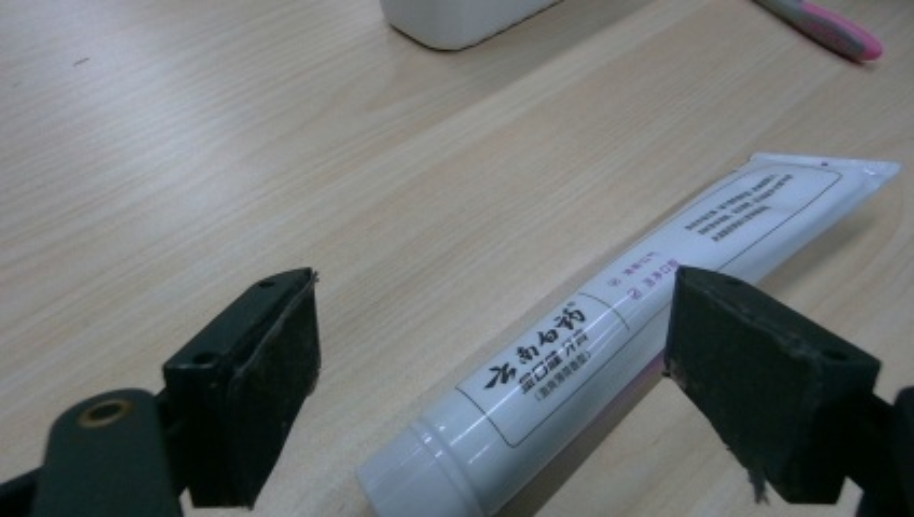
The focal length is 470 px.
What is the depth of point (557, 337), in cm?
12.0
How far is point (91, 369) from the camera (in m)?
0.147
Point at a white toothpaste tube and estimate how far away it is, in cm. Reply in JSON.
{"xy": [490, 434], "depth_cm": 10.8}
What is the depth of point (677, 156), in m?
0.200
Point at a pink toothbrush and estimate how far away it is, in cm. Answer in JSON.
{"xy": [859, 39], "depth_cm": 23.3}
